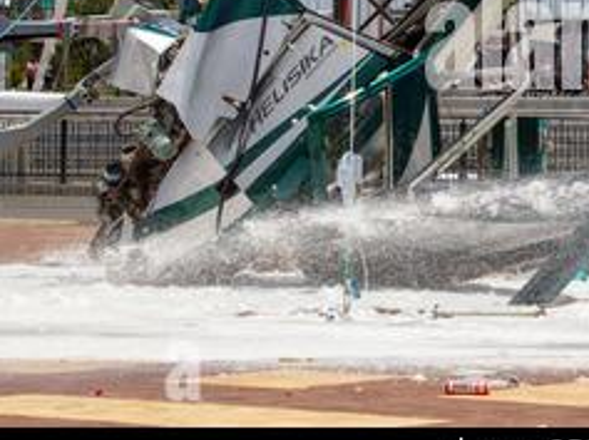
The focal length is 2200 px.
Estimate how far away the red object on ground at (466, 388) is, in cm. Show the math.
Opposite edges: (443, 387), (490, 388)
True size ≈ 21.8 cm
Size in the image = √((490 − 443)² + (388 − 387)²) = 47 px
Depth = focal length × true size / size in the image = 2200 × 21.8 / 47 = 1020.4 cm
